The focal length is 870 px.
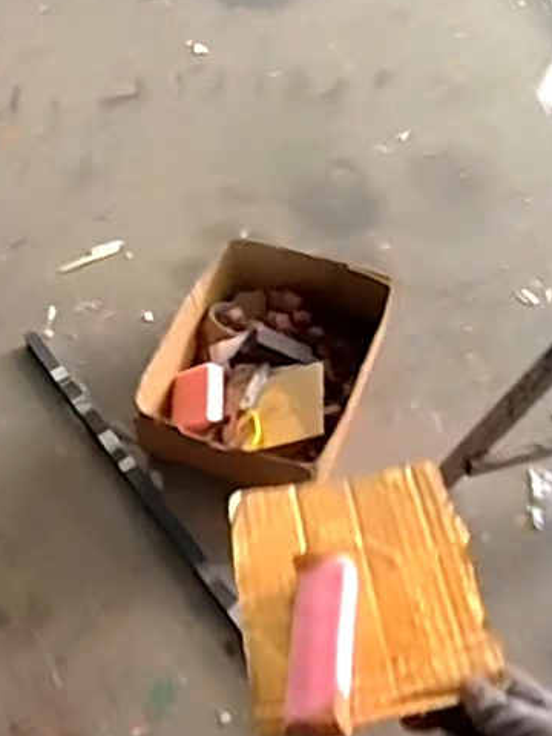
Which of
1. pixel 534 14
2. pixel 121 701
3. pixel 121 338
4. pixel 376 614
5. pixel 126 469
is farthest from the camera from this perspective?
pixel 534 14

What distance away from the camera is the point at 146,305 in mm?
1804

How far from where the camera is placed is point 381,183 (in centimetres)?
199.8

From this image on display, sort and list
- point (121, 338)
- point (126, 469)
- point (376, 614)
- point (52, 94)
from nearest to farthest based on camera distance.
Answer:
point (376, 614) → point (126, 469) → point (121, 338) → point (52, 94)

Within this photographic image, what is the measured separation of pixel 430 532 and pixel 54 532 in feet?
3.491

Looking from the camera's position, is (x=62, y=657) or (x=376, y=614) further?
(x=62, y=657)

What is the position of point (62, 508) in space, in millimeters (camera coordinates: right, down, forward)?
(-372, 241, 1556)

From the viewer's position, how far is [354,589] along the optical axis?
550 millimetres

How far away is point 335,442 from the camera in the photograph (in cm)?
150.2

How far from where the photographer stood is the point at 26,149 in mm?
2109

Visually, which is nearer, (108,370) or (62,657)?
(62,657)

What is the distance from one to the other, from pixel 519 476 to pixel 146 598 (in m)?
0.675

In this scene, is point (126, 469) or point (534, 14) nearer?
point (126, 469)

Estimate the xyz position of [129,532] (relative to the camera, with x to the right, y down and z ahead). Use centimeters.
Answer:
(-24.5, 27.4, 150.1)

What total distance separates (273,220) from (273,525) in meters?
1.383

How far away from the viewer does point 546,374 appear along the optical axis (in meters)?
1.270

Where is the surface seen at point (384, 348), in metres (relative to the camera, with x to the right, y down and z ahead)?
(0.201, -0.037, 1.610)

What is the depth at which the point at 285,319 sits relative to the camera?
1713 mm

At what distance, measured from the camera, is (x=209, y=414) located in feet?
5.088

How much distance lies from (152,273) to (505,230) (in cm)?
79.9

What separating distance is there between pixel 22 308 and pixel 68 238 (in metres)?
0.221

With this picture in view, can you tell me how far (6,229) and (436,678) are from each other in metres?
1.641

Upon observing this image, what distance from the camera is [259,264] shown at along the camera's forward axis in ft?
5.535
